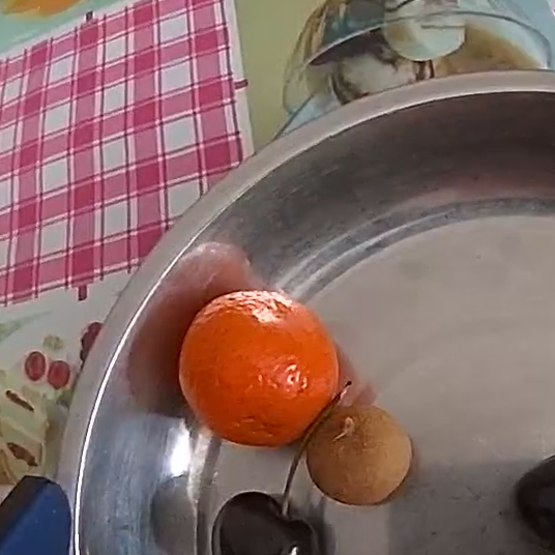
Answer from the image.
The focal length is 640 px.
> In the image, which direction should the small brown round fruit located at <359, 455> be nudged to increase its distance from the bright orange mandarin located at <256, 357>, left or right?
right
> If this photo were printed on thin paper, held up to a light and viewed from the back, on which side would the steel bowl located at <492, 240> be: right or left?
left
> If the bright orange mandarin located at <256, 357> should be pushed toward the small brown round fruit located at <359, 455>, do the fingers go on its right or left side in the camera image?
left
